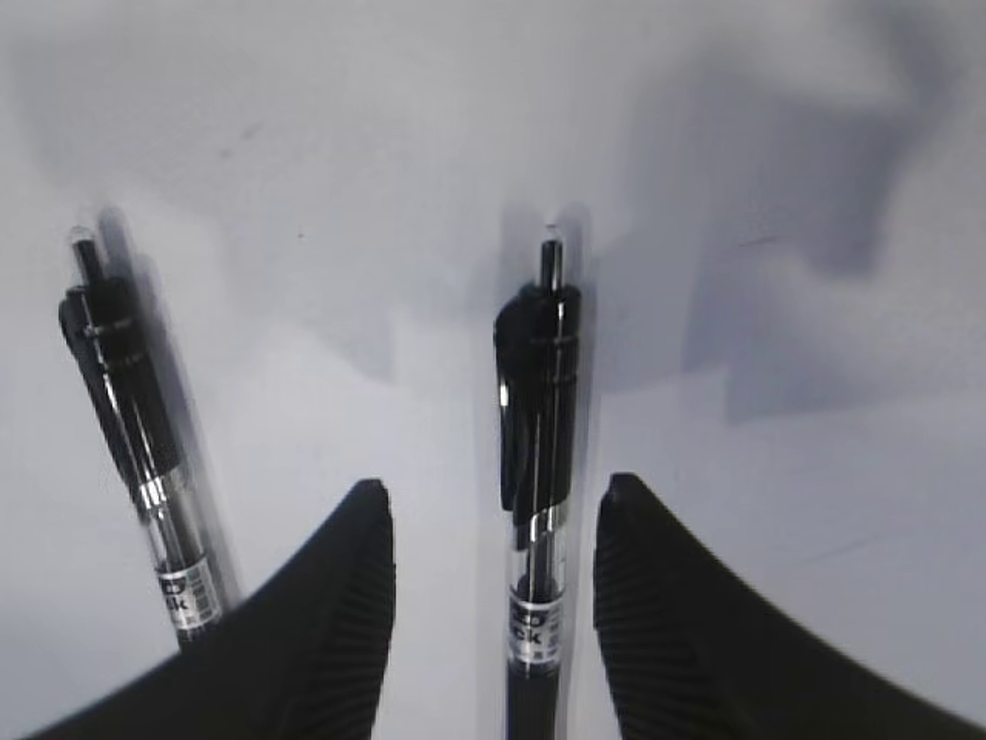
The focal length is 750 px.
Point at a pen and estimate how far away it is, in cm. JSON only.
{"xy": [535, 332], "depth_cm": 13.6}
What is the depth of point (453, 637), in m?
0.177
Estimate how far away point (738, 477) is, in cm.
14.9
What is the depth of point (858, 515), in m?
0.147
